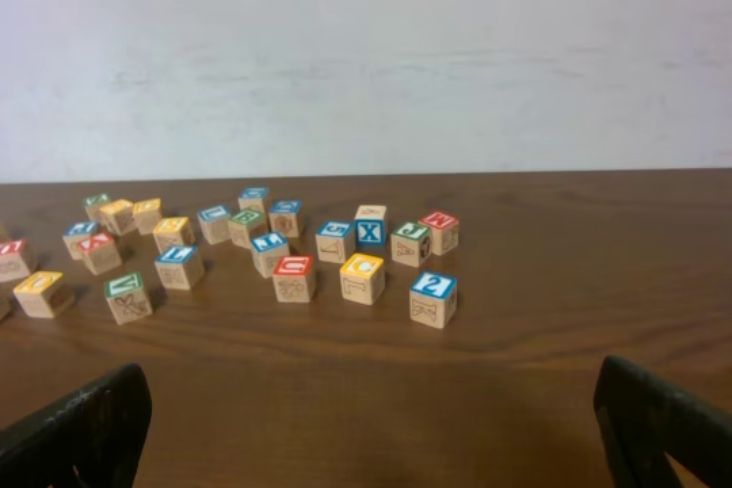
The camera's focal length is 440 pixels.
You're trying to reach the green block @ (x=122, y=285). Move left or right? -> left
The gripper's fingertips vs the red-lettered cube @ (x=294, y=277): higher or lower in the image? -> lower
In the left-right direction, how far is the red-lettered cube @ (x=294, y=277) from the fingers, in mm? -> left: 61
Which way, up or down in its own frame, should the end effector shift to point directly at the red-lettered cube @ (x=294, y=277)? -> down
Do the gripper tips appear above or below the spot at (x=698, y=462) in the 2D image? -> above
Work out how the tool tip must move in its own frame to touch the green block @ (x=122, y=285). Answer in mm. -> left: 210, down: 120 and forward: 255
